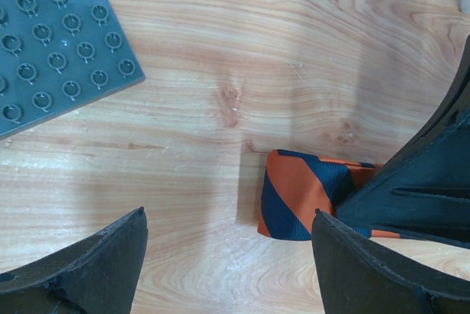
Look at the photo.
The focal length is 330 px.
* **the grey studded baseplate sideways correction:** 11 centimetres left
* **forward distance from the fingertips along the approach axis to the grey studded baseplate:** 8 centimetres
